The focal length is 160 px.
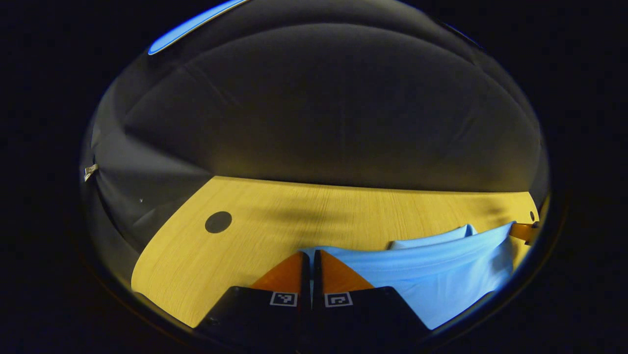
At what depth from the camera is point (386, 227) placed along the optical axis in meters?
0.20

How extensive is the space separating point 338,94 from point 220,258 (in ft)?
0.89

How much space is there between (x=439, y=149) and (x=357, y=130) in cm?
11.4

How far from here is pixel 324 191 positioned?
11.02 inches

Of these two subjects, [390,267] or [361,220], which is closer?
[390,267]

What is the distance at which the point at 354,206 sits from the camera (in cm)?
23.9

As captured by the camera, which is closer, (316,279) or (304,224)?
(316,279)

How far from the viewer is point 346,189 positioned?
0.914ft

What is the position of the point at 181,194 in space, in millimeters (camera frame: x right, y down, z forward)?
(-341, 44, 296)

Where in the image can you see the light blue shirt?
(431, 275)

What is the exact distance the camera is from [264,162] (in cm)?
25.2

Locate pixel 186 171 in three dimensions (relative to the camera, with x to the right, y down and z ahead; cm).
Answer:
(-33.2, -2.4, 31.0)

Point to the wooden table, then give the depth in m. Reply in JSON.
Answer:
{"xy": [274, 221], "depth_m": 0.231}

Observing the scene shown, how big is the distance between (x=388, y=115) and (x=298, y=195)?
20.6cm

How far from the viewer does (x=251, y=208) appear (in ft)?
0.85

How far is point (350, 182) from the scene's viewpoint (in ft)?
0.86

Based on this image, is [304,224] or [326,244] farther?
[304,224]

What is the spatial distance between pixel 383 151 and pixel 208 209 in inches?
13.13

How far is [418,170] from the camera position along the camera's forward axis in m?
0.20
